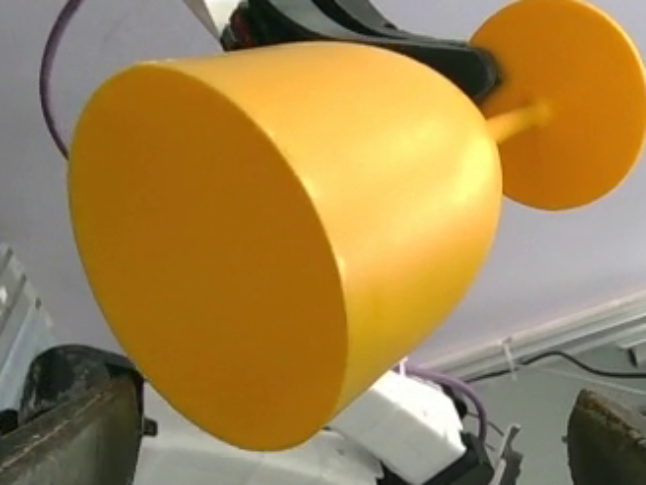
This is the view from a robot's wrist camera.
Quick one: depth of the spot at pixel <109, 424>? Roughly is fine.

About 0.13 m

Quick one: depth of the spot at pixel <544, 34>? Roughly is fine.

About 0.26 m

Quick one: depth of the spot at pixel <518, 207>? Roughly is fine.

About 0.80 m

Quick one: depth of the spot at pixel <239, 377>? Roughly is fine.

About 0.16 m

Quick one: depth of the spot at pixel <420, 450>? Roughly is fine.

About 0.53 m

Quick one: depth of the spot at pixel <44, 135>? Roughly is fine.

About 0.71 m

